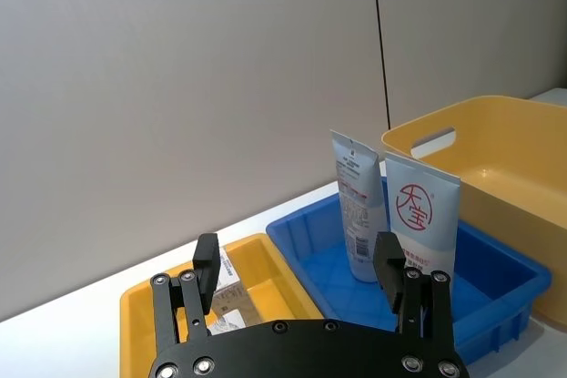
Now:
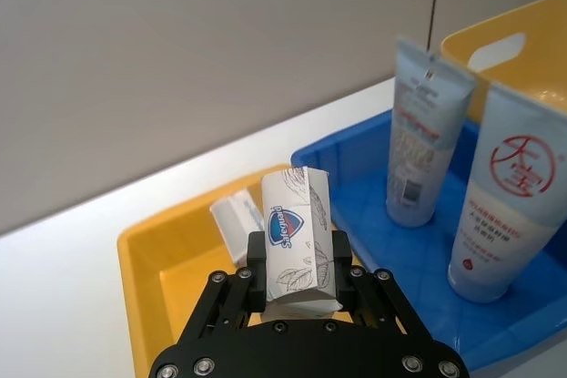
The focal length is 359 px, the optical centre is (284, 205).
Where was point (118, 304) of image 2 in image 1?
[117, 359]
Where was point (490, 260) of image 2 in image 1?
hidden
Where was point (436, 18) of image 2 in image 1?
[393, 123]
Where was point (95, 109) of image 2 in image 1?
[115, 198]
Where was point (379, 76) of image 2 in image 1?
hidden
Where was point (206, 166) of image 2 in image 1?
hidden
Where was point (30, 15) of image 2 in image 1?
[77, 132]
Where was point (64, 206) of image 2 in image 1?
[81, 280]
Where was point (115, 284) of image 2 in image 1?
[116, 342]
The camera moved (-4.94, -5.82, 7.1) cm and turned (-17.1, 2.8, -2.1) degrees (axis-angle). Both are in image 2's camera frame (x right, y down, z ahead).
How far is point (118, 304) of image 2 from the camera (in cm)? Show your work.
Match in image 1: (117, 359)
Lens distortion: small
With the camera's turn undone = (117, 359) rotated by (17.1, -2.8, 2.1) degrees = (105, 240)
Shift in y = 240 - 304 = -64 px
Pixels from centre = 240 - 205 = 35 px
Depth = (focal length * move down - pixels from centre * move ahead) / shift = (359 * (-5.82) - 35 * 7.1) / (-64) = (-2089.38 - 248.5) / (-64) = -2337.88 / (-64) = 36.5 cm
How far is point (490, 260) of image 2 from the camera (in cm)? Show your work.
Match in image 1: hidden, so can't triangulate
Depth by eye ~ 26.3 cm
